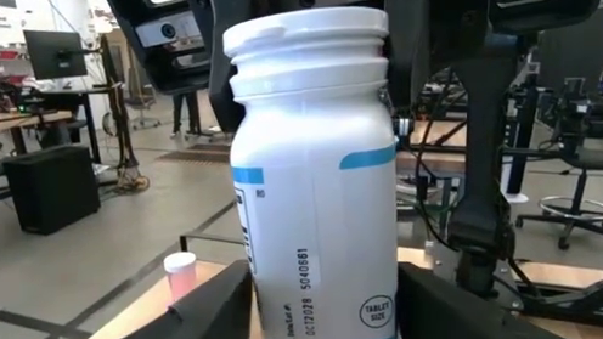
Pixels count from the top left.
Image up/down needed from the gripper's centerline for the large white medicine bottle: up
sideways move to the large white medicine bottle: left: 5 mm
